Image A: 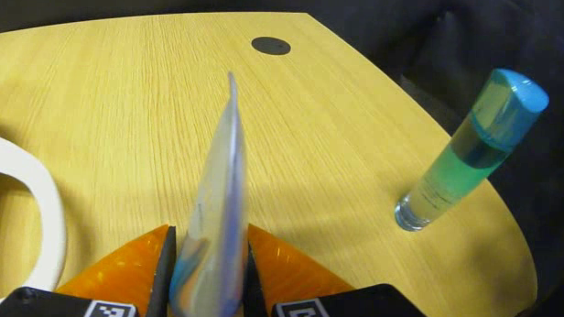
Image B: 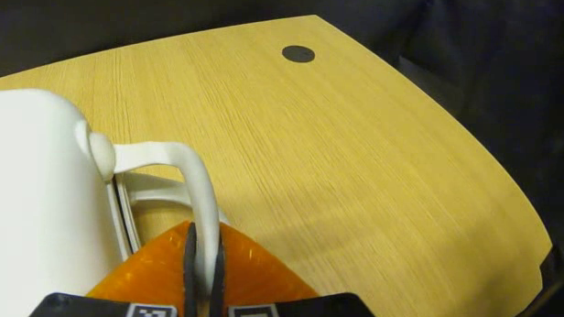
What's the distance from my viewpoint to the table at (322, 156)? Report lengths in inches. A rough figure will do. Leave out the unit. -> 14
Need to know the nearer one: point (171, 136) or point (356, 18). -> point (171, 136)
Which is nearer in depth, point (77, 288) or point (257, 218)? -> point (77, 288)
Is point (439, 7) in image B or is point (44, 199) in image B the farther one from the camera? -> point (439, 7) in image B
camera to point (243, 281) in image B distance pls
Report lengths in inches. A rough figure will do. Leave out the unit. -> 4
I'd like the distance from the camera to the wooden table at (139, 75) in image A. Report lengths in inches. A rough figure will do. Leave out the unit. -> 10
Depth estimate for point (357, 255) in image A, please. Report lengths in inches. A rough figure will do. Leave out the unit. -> 7
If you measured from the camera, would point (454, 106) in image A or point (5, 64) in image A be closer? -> point (5, 64) in image A
